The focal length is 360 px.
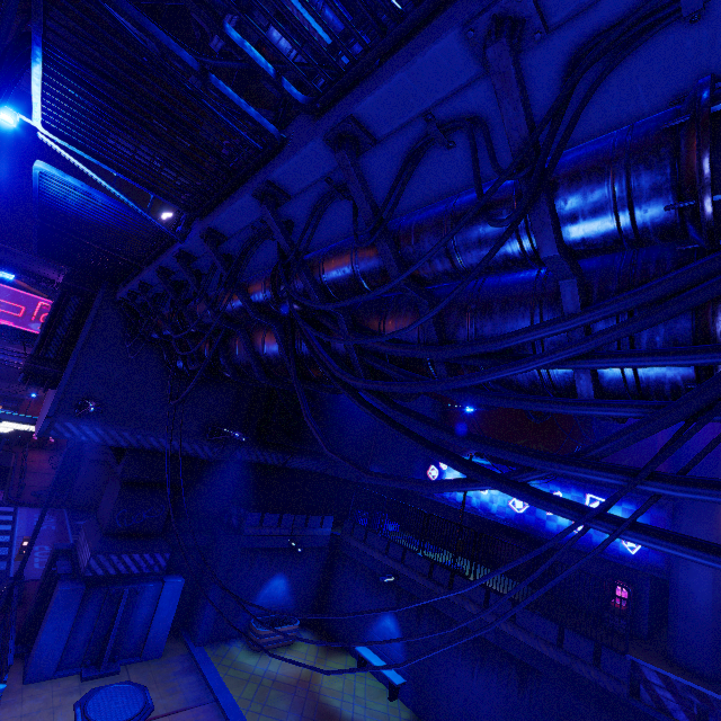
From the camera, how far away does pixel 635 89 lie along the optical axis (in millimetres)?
2527

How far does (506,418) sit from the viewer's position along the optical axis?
872 inches

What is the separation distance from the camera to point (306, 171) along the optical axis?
4004 mm

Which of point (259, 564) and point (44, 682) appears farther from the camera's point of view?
point (259, 564)

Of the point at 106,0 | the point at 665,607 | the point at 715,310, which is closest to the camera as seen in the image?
the point at 715,310

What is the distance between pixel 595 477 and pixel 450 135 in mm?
3043

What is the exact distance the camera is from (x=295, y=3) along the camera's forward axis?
4184mm

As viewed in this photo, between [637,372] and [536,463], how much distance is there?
1.24 m

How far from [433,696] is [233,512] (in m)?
10.9

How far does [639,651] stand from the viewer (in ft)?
44.7

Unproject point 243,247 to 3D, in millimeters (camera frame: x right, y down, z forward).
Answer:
(-1898, -1843, 5867)

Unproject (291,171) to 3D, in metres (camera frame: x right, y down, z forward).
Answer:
(-0.78, -2.13, 4.06)

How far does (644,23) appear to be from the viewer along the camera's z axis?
214cm

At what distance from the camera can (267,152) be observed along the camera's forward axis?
4.26 metres

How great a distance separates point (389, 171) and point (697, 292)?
286 cm

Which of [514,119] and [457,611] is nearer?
[514,119]

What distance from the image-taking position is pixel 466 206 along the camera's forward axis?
325 centimetres

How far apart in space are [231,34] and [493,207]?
267cm

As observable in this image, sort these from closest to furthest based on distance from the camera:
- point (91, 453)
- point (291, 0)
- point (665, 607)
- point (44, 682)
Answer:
point (291, 0)
point (44, 682)
point (665, 607)
point (91, 453)

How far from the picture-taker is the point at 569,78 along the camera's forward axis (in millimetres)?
2250

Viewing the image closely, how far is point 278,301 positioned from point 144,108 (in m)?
2.80

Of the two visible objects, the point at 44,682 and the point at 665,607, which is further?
the point at 665,607

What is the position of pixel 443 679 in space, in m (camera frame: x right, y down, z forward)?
(3.07, 11.83, 13.35)
